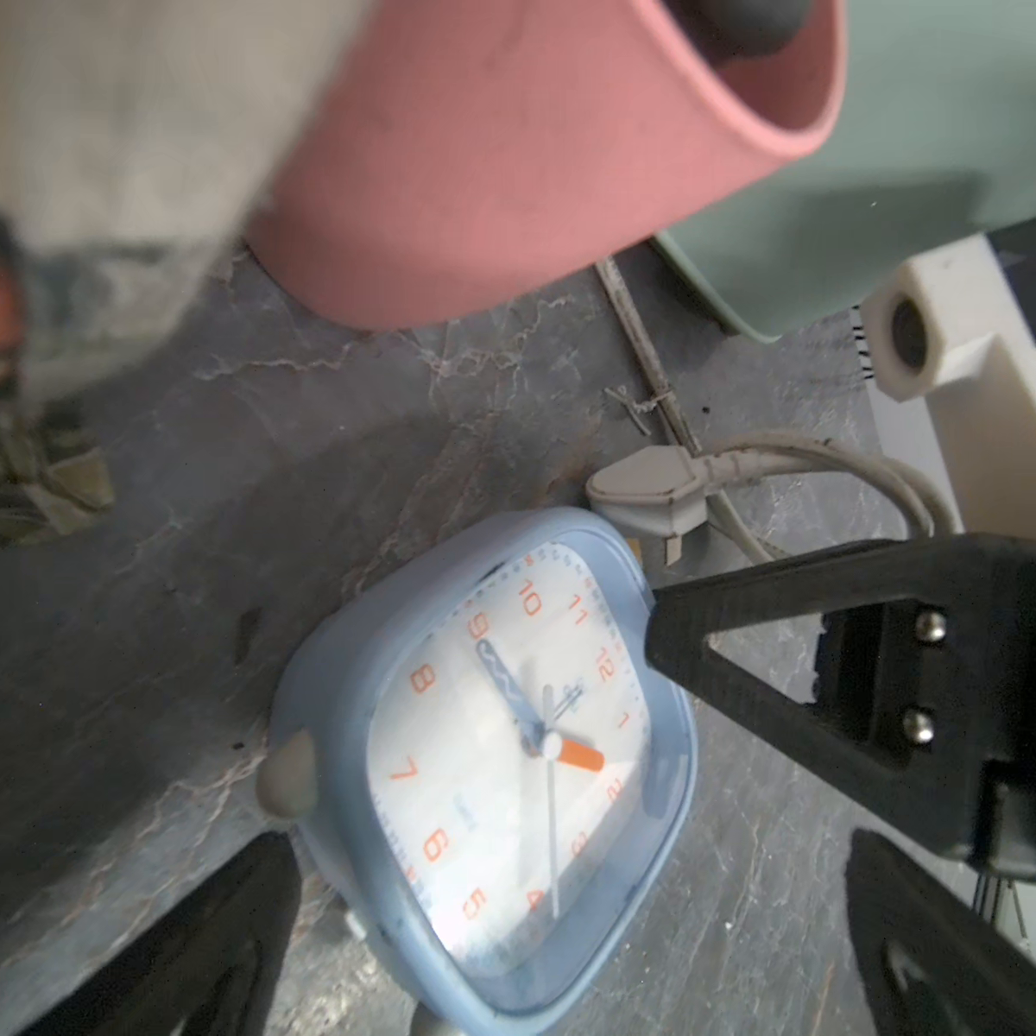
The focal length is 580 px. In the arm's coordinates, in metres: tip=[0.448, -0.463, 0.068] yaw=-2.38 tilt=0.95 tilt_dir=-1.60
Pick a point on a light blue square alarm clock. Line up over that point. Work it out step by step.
Light blue square alarm clock: at (483, 764)
Going straight down, the gripper lands at: (457, 805)
Offset right in the image ≈ 0.005 m
Offset up in the image ≈ 0.007 m
Image right, in the arm's axes = (cos(yaw), sin(yaw)) = (cos(-2.38), sin(-2.38)) = (-0.724, -0.690)
Image up, in the arm's axes = (-sin(yaw), cos(yaw)) = (0.690, -0.724)
Move = offset right × image right + offset up × image up = 0.005 × (-0.724, -0.690) + 0.007 × (0.690, -0.724) = (0.001, -0.009) m
Target = tip + move = (0.448, -0.463) + (0.001, -0.009) = (0.449, -0.472) m
Distance to move = √(0.001² + (-0.009)²) = 0.009 m
Lined up before the move (within 0.02 m)? 0.009 < 0.02, so yes
